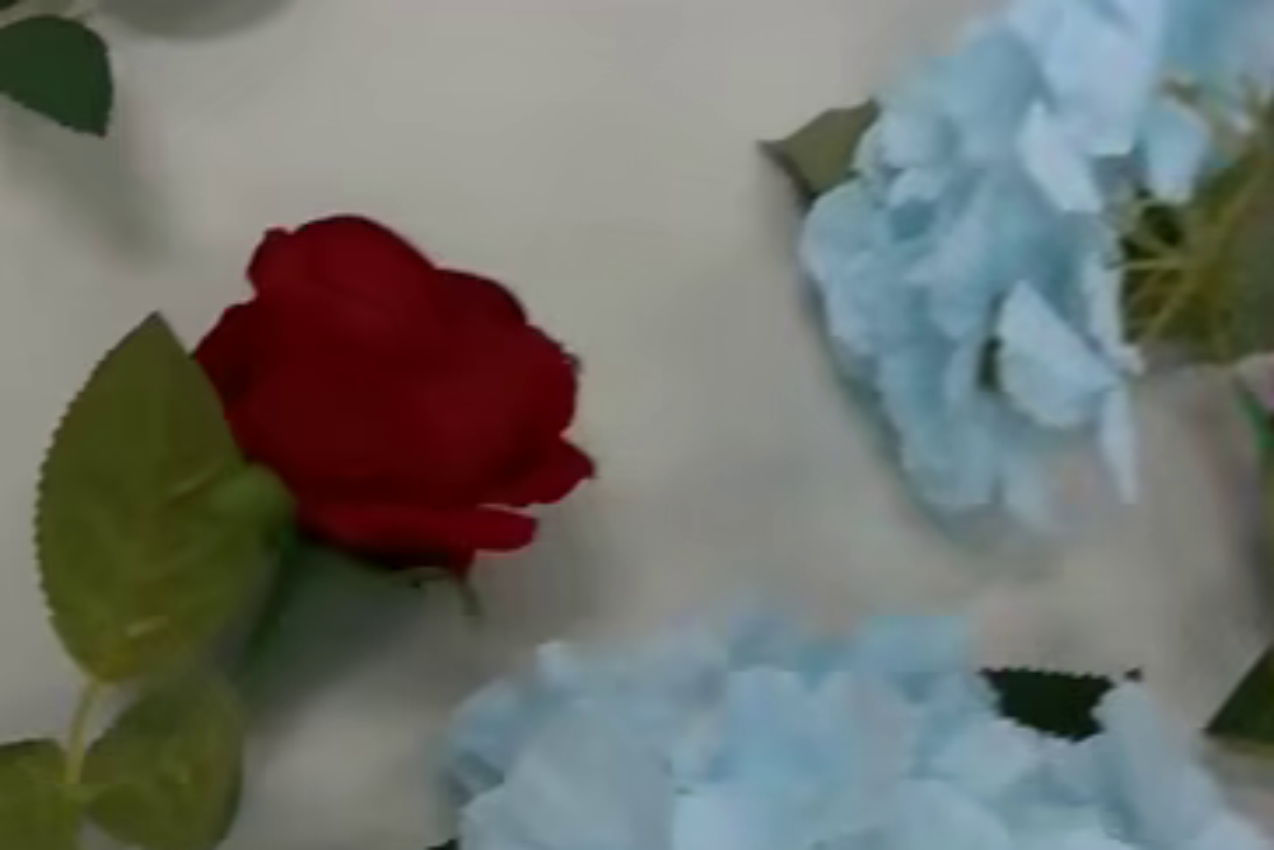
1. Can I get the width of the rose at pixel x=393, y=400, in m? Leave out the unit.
0.071
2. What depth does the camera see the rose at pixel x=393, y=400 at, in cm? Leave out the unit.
24.5
